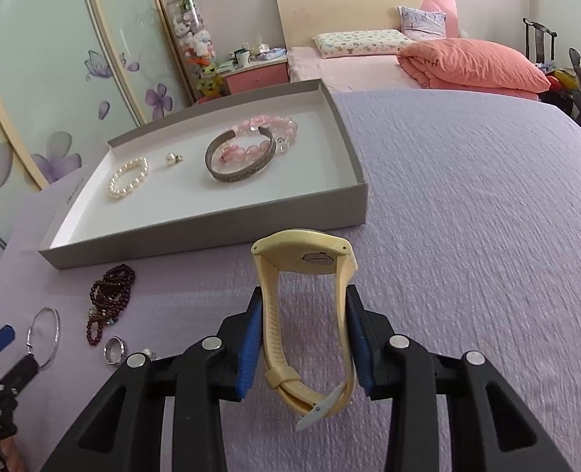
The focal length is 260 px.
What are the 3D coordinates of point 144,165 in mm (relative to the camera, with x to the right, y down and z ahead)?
(-179, -84, 272)

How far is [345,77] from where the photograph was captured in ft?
3.637

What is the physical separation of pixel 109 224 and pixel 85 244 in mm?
64

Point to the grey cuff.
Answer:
(241, 161)

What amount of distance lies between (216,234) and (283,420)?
0.118m

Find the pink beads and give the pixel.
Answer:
(290, 127)

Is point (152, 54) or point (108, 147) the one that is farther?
point (152, 54)

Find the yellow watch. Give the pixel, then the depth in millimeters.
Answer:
(306,317), 137 millimeters

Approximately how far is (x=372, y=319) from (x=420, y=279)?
68 millimetres

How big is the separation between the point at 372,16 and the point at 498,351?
87.54 inches

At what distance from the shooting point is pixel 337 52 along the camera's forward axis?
131.5 cm

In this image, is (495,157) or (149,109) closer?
(495,157)

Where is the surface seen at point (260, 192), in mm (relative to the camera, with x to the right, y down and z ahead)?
(-24, -34, 204)

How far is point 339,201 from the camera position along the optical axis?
14.6 cm

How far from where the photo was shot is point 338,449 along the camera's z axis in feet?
0.295

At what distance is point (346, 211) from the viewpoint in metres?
0.154

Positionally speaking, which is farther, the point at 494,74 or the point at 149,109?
the point at 149,109

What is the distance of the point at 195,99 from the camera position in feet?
6.374

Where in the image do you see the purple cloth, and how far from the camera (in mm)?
(496,250), 133 mm

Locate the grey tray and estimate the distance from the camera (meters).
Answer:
(205,229), 0.158 meters

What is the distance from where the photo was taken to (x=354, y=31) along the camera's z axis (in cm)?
144.2

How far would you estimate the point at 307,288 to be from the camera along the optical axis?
0.148 m
